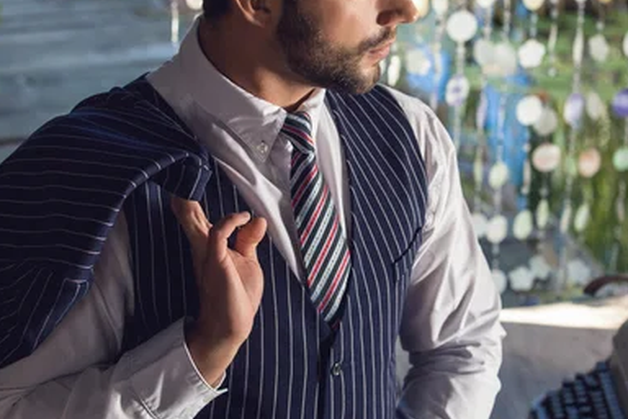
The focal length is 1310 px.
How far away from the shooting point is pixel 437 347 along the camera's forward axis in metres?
1.63

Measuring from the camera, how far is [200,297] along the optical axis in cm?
129

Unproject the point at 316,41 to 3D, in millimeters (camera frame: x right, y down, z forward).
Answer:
(3, -176, 1372)

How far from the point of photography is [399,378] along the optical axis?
6.99 feet

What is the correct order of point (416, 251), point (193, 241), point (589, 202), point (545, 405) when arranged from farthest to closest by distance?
point (589, 202), point (545, 405), point (416, 251), point (193, 241)

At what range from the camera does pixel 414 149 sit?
1.56 meters

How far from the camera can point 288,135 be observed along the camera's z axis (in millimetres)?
1440

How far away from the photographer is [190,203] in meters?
1.24

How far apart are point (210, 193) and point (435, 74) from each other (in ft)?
6.11

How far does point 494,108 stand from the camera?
4.13 metres

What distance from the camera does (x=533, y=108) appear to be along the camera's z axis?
2.83 meters

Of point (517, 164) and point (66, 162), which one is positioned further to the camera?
point (517, 164)

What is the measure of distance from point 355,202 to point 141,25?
404 cm

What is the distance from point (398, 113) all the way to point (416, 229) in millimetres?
146

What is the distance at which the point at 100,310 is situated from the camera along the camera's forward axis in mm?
1344

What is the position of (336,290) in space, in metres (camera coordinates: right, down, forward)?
(0.02, 0.09, 1.42)

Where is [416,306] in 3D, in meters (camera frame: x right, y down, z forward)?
(0.13, 0.12, 1.62)

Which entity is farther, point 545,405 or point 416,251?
point 545,405

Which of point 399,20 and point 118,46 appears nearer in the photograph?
point 399,20

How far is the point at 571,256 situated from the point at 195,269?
2961 millimetres

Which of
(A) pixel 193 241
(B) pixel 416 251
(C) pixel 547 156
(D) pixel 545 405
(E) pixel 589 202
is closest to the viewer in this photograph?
(A) pixel 193 241

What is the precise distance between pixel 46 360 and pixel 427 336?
50 centimetres

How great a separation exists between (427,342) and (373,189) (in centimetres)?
24
